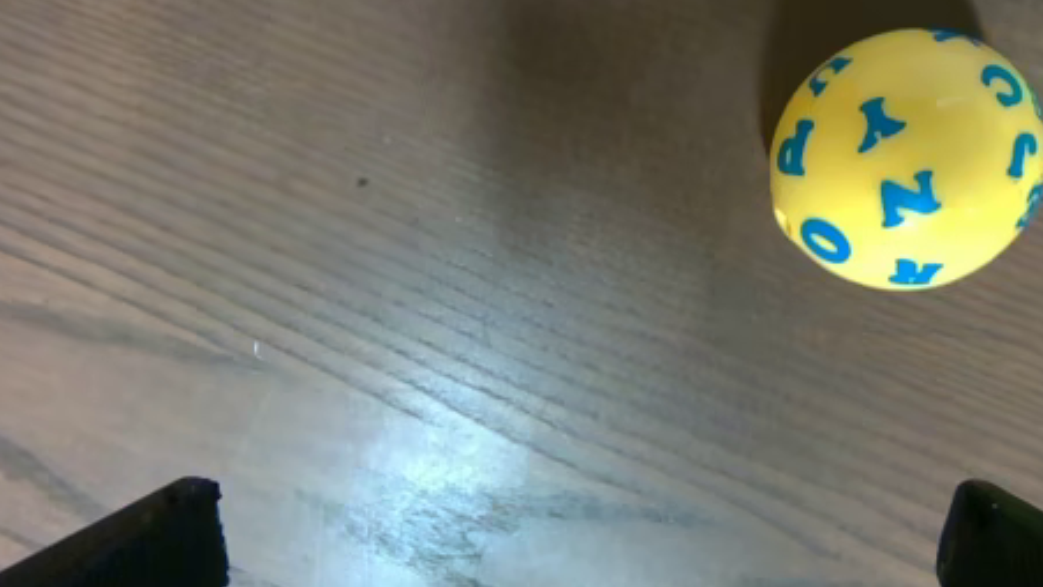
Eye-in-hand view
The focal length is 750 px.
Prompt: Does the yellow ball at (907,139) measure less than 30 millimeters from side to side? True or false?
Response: false

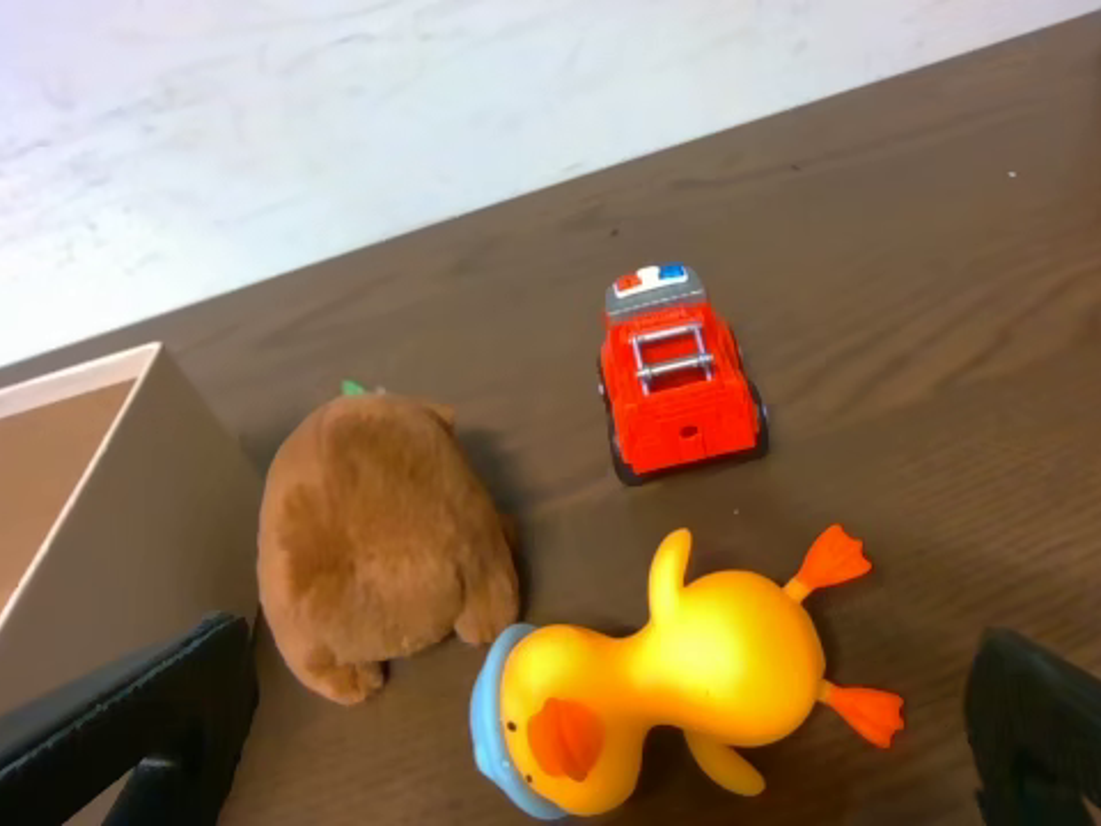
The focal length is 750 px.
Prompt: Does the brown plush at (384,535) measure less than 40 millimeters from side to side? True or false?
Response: false

